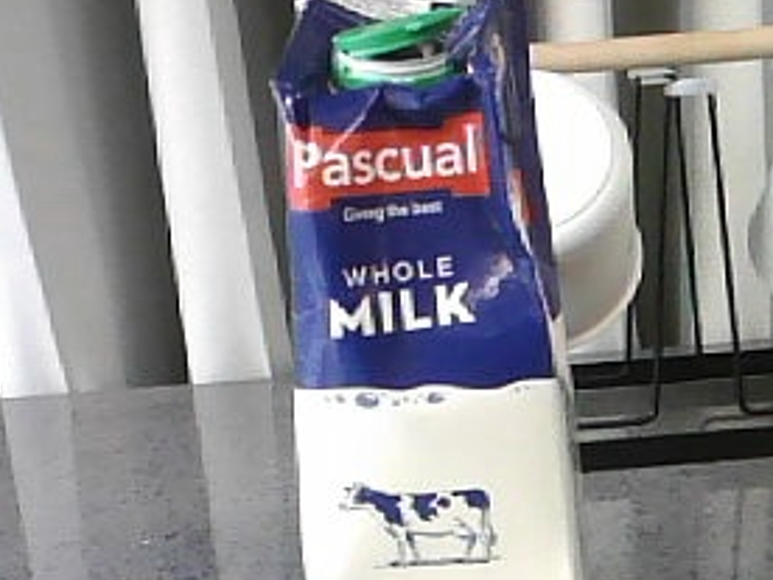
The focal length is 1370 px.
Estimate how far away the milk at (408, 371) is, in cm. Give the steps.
True size ≈ 6.5 cm
Edges: (299, 379), (564, 362)
Size in pixels = √((564 − 299)² + (379 − 362)²) = 266 px
Depth = focal length × true size ÷ size in pixels = 1370 × 6.5 ÷ 266 = 33.5 cm
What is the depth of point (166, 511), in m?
0.58
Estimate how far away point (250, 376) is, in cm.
76.9
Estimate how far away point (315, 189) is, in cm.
32.0
